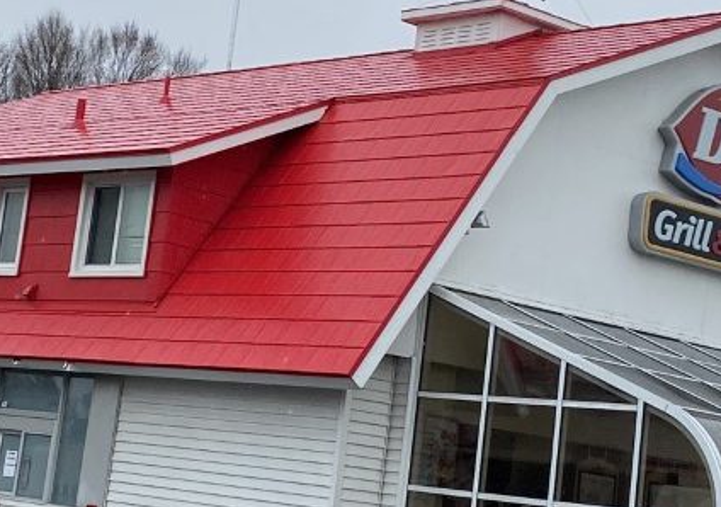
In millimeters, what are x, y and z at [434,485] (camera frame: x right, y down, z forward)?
(762, 2409, 19375)

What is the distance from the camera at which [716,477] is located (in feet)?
54.2

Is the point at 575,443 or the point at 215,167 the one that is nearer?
the point at 575,443

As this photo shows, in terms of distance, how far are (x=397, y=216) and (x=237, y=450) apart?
306cm

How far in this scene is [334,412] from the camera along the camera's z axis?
19201 millimetres

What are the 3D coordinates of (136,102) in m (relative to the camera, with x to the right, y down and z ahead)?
(-3.36, -2.26, 27.56)

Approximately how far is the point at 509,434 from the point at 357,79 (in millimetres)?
7761

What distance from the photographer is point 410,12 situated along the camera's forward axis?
26.8 meters

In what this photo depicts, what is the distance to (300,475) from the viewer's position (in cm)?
1936

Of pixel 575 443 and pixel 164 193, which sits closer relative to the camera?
pixel 575 443

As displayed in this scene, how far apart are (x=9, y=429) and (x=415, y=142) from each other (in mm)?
6268

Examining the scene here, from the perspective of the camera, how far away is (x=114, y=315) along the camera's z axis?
21753 mm

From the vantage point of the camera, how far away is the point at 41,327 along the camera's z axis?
22.3 m

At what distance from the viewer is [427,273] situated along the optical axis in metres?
18.9

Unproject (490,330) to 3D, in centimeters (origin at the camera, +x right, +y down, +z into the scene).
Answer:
(134, 80, 1931)

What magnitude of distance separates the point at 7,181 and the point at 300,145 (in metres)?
4.19

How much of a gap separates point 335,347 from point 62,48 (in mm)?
52601

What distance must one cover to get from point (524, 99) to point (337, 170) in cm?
258

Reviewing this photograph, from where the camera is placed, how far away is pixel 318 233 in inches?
815

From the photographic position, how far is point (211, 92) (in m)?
27.1
